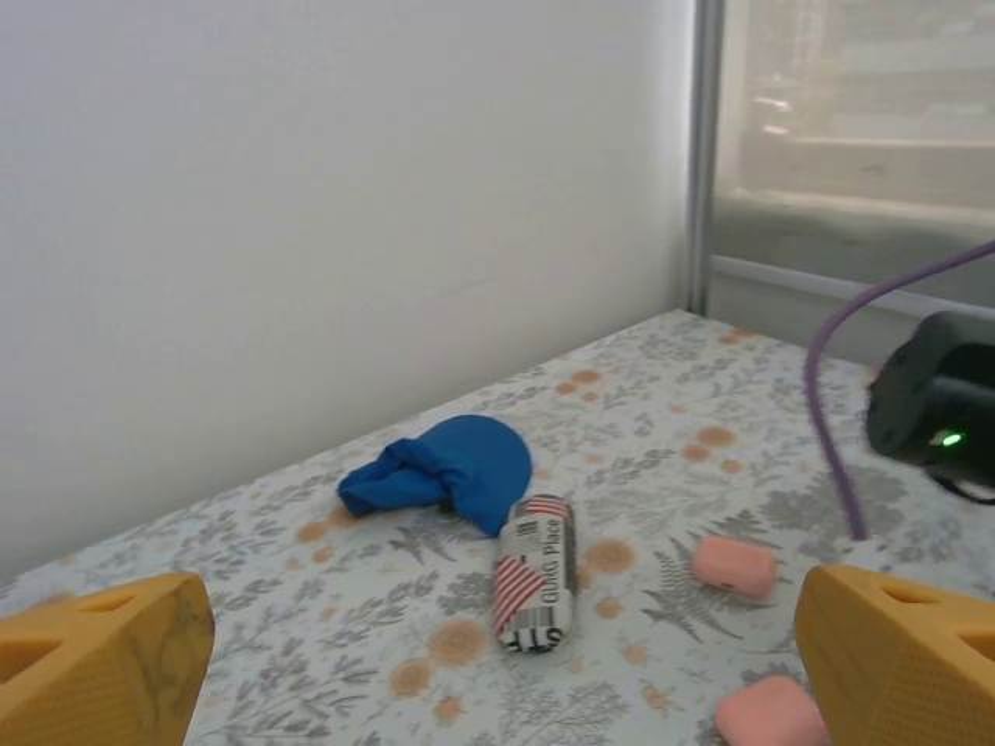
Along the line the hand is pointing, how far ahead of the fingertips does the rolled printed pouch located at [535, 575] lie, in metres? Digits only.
0.282

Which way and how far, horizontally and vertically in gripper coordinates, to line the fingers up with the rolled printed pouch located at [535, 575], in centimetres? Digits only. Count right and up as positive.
+2.9, -26.3

